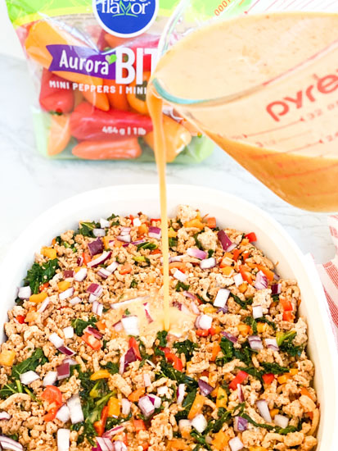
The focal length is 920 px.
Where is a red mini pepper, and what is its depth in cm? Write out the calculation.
Pixel: (107, 123)
Endpoints: (70, 121), (151, 125)
Apparent size = sqrt((151 - 70)^2 + (125 - 121)^2) = 81 px
True size: about 7.6 cm
Distance from the camera = focal length * true size / apparent size = 920 * 7.6 / 81 = 86.3 cm
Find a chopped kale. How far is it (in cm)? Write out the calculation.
Pixel: (41, 274)
Endpoints: (24, 284), (57, 260)
Apparent size = sqrt((57 - 24)^2 + (284 - 260)^2) = 41 px
True size: about 3.2 cm
Distance from the camera = focal length * true size / apparent size = 920 * 3.2 / 41 = 71.8 cm
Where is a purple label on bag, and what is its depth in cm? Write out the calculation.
Pixel: (83, 61)
Endpoints: (48, 51), (115, 67)
Apparent size = sqrt((115 - 48)^2 + (67 - 51)^2) = 69 px
True size: about 6.2 cm
Distance from the camera = focal length * true size / apparent size = 920 * 6.2 / 69 = 82.7 cm
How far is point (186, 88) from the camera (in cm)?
52.8
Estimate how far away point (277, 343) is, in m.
0.68
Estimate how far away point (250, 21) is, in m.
0.55
